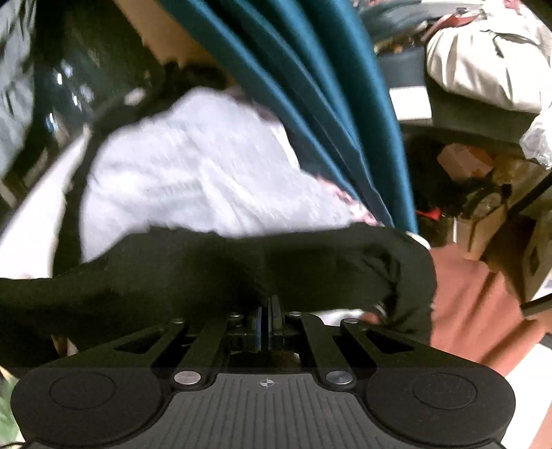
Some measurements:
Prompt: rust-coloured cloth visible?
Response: Yes

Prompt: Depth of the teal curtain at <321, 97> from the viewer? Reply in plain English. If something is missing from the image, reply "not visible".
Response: 239 millimeters or so.

